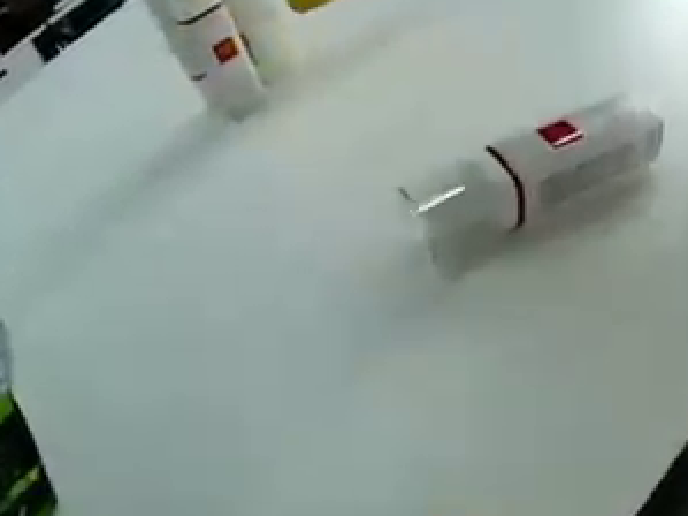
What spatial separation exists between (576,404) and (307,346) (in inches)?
4.04

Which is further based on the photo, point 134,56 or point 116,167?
point 134,56

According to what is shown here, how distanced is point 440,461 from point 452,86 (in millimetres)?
217

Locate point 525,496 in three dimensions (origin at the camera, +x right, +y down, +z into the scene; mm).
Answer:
(55, 72, 128)

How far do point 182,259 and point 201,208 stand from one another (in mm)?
37

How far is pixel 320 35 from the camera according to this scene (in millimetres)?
382

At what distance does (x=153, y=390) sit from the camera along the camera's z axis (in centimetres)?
19.8

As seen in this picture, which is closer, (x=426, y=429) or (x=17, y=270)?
(x=426, y=429)

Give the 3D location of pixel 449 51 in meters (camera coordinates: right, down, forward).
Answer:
(0.068, -0.142, 0.305)

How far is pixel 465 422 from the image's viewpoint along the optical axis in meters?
0.149

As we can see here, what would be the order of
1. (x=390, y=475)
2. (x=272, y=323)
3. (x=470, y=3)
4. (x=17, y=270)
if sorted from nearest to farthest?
(x=390, y=475) < (x=272, y=323) < (x=17, y=270) < (x=470, y=3)

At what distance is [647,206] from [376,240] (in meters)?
0.122

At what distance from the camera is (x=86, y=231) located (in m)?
0.302

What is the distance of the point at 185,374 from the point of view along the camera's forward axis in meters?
0.197

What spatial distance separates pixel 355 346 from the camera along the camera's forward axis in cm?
18.1

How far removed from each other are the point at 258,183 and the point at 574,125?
0.165 m

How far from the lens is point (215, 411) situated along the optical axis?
0.595ft

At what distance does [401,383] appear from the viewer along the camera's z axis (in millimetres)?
166

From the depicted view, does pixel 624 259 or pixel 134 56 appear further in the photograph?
pixel 134 56

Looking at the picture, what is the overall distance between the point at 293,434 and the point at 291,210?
4.54 inches

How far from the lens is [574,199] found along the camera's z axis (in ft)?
0.638

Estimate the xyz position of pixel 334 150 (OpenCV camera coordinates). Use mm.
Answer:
(-6, -59, 264)

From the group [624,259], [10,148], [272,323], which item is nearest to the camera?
[624,259]
